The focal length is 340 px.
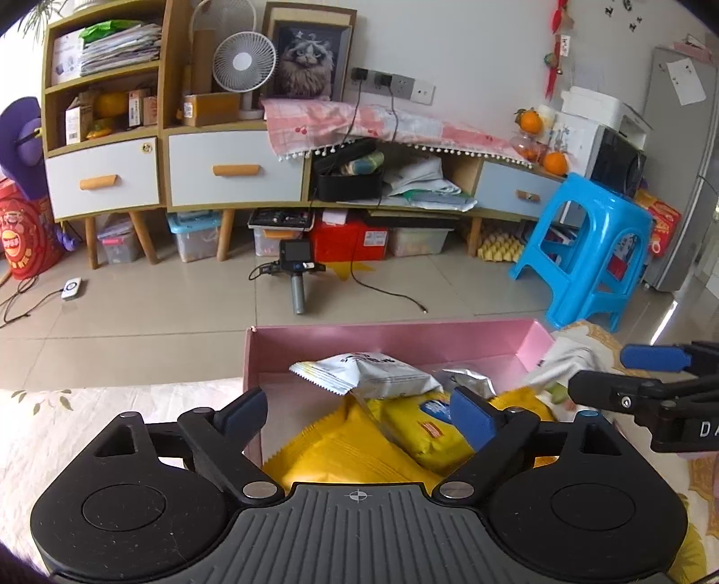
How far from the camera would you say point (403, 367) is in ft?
0.705

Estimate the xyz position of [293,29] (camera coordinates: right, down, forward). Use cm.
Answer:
(-20.3, -86.4, 74.5)

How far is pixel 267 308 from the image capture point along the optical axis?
82.3 centimetres

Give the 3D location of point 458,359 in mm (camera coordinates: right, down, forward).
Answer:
(86, 42, 281)

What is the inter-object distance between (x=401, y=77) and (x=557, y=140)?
28.03 inches

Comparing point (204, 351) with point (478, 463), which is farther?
point (204, 351)

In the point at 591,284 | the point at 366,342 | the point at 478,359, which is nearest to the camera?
the point at 366,342

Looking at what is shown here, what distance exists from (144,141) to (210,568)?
91.6 centimetres

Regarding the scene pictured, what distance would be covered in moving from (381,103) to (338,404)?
1085 mm

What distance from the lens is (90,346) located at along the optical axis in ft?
1.998

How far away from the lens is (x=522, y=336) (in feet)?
0.952

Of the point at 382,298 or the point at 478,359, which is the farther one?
the point at 382,298

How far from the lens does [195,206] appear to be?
79.9 centimetres

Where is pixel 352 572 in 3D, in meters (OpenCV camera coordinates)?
(-0.001, 0.040, 0.040)

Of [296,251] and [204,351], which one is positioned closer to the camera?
[204,351]

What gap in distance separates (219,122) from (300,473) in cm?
85.5

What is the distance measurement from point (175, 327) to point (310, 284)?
38.3cm

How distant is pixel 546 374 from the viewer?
191 mm

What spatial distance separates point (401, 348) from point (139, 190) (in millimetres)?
837

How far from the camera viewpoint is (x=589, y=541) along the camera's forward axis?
0.037 m

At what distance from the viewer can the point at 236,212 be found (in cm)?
92.9

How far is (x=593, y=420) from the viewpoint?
0.263ft

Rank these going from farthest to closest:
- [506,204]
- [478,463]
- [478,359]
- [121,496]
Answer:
[506,204] → [478,359] → [478,463] → [121,496]
